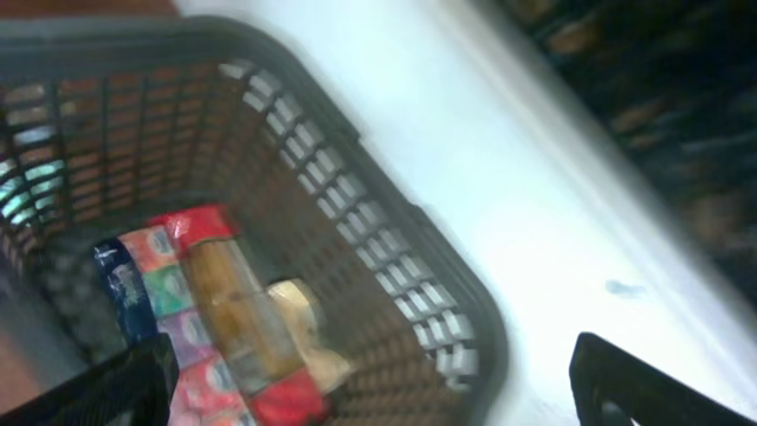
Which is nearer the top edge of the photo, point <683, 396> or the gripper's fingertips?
the gripper's fingertips
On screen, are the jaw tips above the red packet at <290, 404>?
yes
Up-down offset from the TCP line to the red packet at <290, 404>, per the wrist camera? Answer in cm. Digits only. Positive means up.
-29.3
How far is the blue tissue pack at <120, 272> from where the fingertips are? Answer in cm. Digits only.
39.2
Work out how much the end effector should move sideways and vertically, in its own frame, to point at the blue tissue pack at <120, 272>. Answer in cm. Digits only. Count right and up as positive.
-26.1, -14.6
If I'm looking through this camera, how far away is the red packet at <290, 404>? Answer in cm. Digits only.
41.7
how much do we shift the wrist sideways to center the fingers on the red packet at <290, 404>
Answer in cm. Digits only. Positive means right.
-9.4
